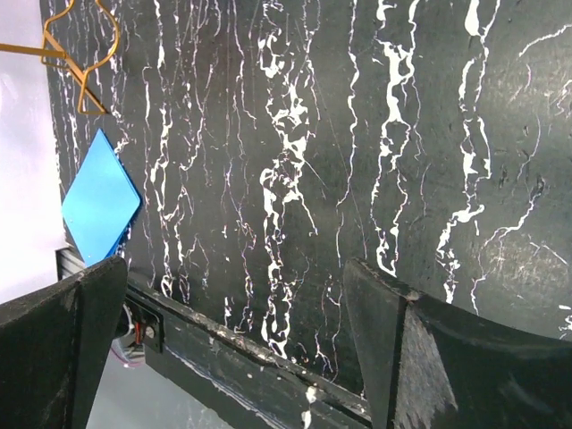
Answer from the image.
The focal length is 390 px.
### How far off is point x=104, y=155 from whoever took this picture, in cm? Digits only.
62.3

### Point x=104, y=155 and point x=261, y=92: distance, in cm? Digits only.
35.4

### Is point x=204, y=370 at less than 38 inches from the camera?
Yes

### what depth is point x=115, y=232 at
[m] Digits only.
0.629

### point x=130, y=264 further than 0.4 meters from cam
Yes

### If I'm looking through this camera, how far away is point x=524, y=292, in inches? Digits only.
11.4

